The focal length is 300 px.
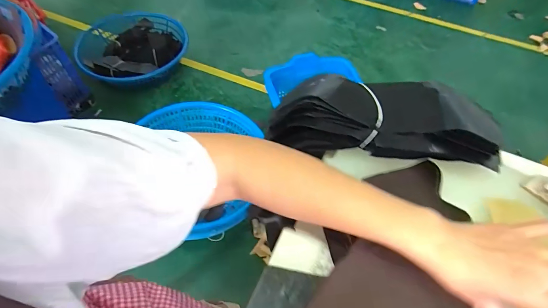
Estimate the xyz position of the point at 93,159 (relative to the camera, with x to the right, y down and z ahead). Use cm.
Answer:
(-12.1, 0.4, 20.3)

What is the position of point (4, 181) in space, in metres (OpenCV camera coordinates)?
(-0.154, 0.016, 0.174)

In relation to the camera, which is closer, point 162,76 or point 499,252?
point 499,252

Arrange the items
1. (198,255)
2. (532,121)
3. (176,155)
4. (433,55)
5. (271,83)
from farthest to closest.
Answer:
(433,55), (532,121), (271,83), (198,255), (176,155)

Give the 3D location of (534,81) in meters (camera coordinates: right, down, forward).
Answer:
(1.458, -0.406, 1.667)

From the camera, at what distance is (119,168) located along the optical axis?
0.214m

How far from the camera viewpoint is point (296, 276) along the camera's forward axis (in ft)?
1.072

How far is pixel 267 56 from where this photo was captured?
1740mm

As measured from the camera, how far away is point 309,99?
39.5cm

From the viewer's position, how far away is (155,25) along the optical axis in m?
1.675

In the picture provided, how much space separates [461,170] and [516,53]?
6.179 feet

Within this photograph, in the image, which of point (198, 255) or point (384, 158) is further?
point (198, 255)

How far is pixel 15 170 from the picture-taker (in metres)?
0.177

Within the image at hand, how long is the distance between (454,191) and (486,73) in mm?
1720

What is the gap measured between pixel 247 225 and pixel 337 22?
1.411m

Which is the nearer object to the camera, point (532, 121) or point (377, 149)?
point (377, 149)

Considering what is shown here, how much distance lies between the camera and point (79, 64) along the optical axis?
144.2 cm

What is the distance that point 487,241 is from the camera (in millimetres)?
271

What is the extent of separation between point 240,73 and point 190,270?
107.8 centimetres

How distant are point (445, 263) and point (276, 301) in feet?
0.553

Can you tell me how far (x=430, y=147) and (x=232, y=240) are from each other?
872mm

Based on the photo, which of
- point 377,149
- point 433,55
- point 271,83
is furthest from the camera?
point 433,55

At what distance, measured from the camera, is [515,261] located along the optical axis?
258 mm
